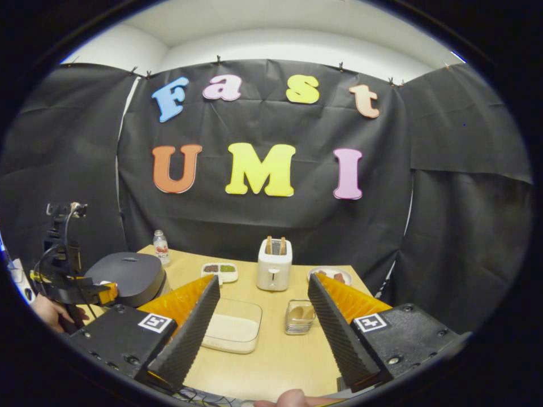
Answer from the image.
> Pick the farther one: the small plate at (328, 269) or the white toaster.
small plate
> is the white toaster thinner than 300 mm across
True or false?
True
